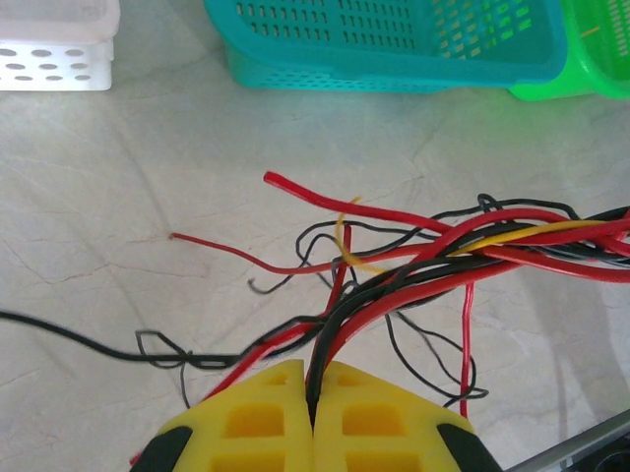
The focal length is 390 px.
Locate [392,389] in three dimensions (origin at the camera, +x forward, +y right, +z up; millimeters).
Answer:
(75, 16, -30)

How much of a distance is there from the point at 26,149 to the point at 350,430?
25.6 centimetres

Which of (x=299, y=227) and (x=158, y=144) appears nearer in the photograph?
(x=158, y=144)

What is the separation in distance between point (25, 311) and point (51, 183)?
0.256 ft

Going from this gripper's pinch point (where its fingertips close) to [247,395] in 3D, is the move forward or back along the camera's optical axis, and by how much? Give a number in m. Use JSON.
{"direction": "back", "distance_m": 0.019}

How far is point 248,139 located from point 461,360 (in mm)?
265

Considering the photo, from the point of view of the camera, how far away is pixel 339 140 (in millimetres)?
319

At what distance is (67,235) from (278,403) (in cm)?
22.1

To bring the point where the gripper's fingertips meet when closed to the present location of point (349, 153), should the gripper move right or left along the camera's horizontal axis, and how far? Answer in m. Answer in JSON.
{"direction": "right", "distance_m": 0.033}

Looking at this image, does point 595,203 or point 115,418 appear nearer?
point 115,418

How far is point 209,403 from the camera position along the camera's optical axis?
71 millimetres

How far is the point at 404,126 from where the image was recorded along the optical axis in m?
0.348

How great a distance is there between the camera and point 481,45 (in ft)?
1.048

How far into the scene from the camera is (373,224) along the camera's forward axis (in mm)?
324

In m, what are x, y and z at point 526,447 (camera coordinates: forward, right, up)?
(0.367, 0.208, -0.202)

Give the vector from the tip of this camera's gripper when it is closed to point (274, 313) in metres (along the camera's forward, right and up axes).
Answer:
(0.190, -0.027, -0.020)

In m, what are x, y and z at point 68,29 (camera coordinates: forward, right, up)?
(0.174, -0.109, 0.095)

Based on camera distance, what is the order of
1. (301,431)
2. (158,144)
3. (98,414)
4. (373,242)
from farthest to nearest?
(373,242) > (158,144) > (98,414) > (301,431)

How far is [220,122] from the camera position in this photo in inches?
11.09

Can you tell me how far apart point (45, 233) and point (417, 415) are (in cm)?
24.6

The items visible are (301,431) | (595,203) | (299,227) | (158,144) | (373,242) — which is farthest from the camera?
(595,203)

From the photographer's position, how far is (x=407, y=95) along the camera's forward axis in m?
0.352

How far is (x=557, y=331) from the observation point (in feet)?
1.312

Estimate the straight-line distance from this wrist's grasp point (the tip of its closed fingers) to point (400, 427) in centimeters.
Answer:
3.0

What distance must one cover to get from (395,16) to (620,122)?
1.140 feet

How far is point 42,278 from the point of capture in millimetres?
229
